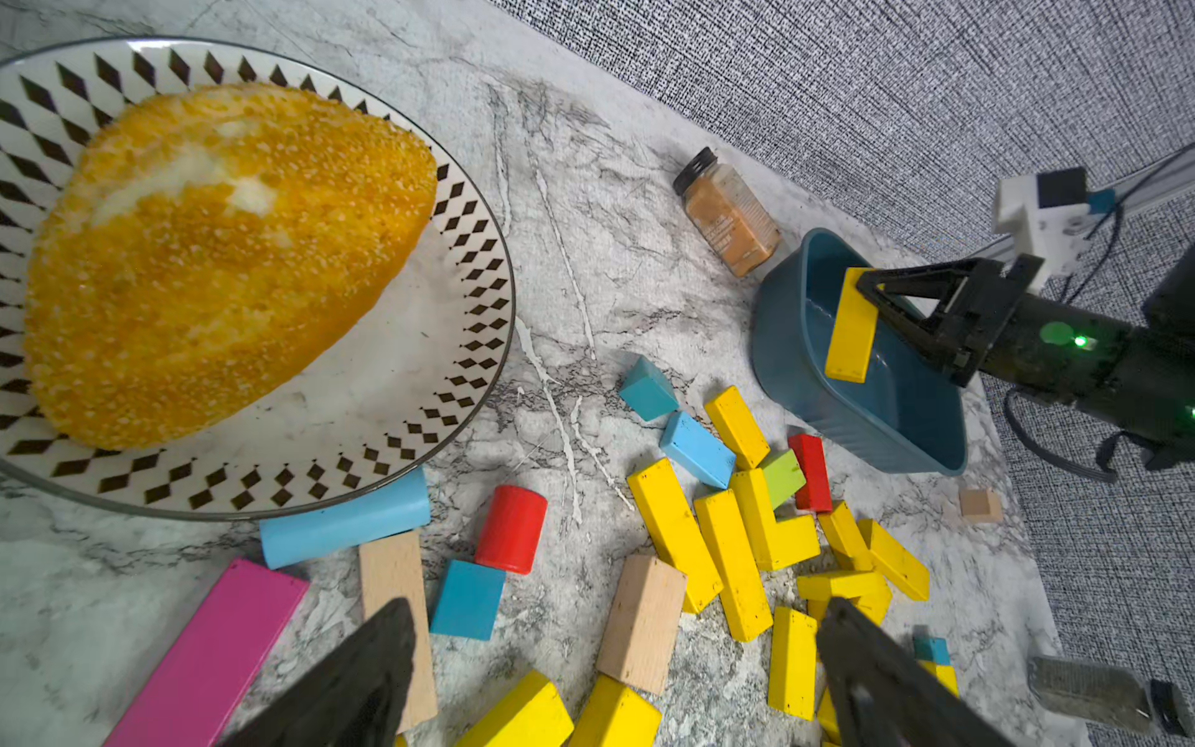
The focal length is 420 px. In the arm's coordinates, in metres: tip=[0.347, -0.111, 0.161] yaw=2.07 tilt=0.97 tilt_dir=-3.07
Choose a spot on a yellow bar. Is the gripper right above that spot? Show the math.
Yellow bar: at (661, 502)
Going straight down, the gripper lands at: (471, 587)
Error right in the image ≈ 0.115 m
Error up in the image ≈ 0.042 m
Image right, in the arm's axes = (cos(yaw), sin(yaw)) = (cos(2.07), sin(2.07)) = (-0.479, 0.878)
Image up, in the arm's axes = (-sin(yaw), cos(yaw)) = (-0.878, -0.479)
Move = error right × image right + error up × image up = 0.115 × (-0.479, 0.878) + 0.042 × (-0.878, -0.479) = (-0.092, 0.081) m
Goal = tip + move = (0.347, -0.111) + (-0.092, 0.081) = (0.255, -0.030) m
Length of the move = √((-0.092)² + 0.081²) = 0.123 m
Lined up (within 0.02 m)? 0.123 ≥ 0.02, so no
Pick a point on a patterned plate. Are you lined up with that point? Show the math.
Patterned plate: at (396, 387)
Going straight down, the gripper lands at: (471, 587)
Error right in the image ≈ -0.046 m
Error up in the image ≈ 0.087 m
Image right, in the arm's axes = (cos(yaw), sin(yaw)) = (cos(2.07), sin(2.07)) = (-0.479, 0.878)
Image up, in the arm's axes = (-sin(yaw), cos(yaw)) = (-0.878, -0.479)
Move = error right × image right + error up × image up = -0.046 × (-0.479, 0.878) + 0.087 × (-0.878, -0.479) = (-0.054, -0.082) m
Goal = tip + move = (0.347, -0.111) + (-0.054, -0.082) = (0.293, -0.193) m
Length of the move = √((-0.054)² + (-0.082)²) = 0.098 m
Lined up (within 0.02 m)? 0.098 ≥ 0.02, so no
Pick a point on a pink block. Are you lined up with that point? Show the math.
Pink block: at (180, 711)
Going straight down, the gripper lands at: (471, 587)
Error right in the image ≈ -0.094 m
Error up in the image ≈ -0.034 m
Image right, in the arm's axes = (cos(yaw), sin(yaw)) = (cos(2.07), sin(2.07)) = (-0.479, 0.878)
Image up, in the arm's axes = (-sin(yaw), cos(yaw)) = (-0.878, -0.479)
Move = error right × image right + error up × image up = -0.094 × (-0.479, 0.878) + (-0.034) × (-0.878, -0.479) = (0.075, -0.066) m
Goal = tip + move = (0.347, -0.111) + (0.075, -0.066) = (0.422, -0.177) m
Length of the move = √(0.075² + (-0.066)²) = 0.100 m
Lined up (within 0.02 m)? 0.100 ≥ 0.02, so no
